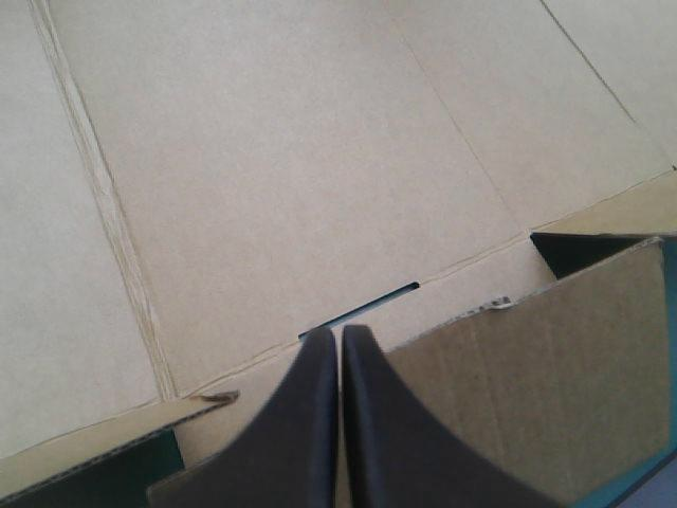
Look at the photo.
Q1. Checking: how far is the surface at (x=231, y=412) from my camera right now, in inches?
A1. roughly 8.2 inches

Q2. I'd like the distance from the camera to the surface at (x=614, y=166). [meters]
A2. roughly 0.273 meters

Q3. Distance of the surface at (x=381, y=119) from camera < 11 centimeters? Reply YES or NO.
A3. NO

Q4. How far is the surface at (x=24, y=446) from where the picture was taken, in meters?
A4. roughly 0.196 meters

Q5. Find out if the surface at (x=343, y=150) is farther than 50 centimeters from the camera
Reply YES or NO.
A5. NO

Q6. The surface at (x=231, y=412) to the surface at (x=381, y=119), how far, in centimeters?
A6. roughly 15.9 centimeters

